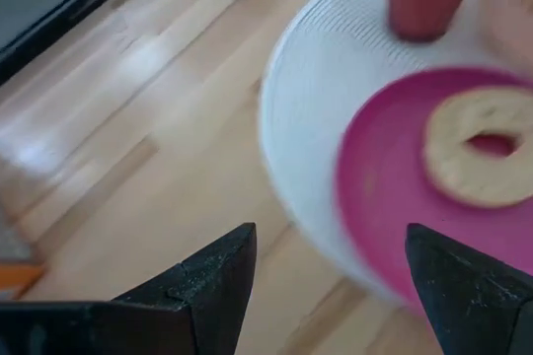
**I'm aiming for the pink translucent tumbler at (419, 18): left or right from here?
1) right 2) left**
1

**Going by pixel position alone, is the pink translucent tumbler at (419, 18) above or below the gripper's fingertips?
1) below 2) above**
2

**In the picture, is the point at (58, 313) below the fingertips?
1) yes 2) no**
1

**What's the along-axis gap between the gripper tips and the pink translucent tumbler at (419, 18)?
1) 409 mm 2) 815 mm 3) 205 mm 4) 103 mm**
3

